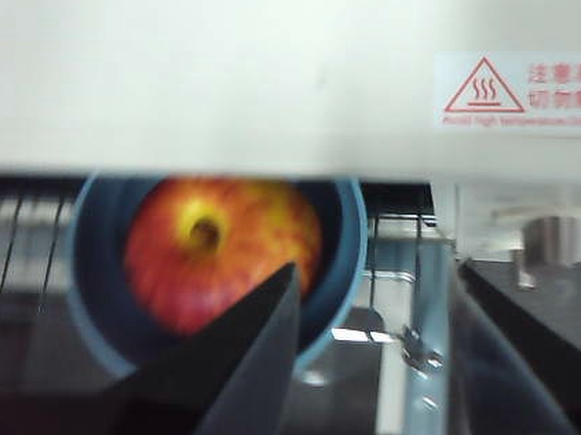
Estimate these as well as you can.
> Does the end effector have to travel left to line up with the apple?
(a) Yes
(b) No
(a)
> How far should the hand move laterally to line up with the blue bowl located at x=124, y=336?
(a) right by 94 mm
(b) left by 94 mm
(b)
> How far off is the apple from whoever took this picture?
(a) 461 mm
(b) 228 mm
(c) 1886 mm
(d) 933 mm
(b)
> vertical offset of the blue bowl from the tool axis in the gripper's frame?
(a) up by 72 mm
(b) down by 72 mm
(b)
